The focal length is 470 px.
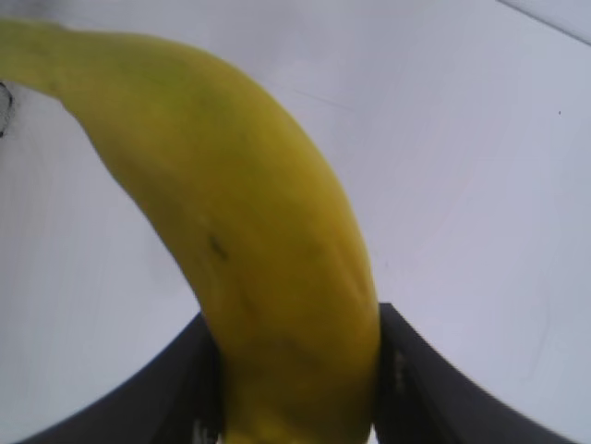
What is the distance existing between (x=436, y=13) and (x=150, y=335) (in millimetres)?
276

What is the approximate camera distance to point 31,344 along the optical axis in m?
0.297

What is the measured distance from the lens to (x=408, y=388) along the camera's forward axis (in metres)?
0.084

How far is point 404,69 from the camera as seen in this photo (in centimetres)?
31.0

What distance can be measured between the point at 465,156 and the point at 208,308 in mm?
265

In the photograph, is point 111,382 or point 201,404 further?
point 111,382

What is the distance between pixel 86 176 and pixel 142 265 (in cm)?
6.6

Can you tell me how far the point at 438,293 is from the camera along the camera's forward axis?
313 millimetres

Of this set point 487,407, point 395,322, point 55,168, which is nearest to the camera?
point 487,407

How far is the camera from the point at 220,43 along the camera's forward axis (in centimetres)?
30.2

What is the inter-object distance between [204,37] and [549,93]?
0.228 m

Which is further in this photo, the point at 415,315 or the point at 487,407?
the point at 415,315

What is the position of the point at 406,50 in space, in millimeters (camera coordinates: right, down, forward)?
(70, -105, 309)

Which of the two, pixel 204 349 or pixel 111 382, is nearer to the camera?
pixel 204 349

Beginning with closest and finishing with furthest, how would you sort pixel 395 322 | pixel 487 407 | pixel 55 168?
pixel 487 407, pixel 395 322, pixel 55 168

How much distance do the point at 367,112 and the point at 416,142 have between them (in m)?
0.038

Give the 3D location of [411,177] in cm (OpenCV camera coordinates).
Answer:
(7.4, -2.3, 31.1)

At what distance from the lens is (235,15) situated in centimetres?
30.2

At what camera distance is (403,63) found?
30.9cm

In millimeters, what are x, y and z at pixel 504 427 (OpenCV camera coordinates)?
(30, 31, 69)

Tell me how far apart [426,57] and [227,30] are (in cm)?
12.9

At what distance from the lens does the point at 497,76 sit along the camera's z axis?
0.313 metres

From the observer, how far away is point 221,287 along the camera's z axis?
0.083 meters
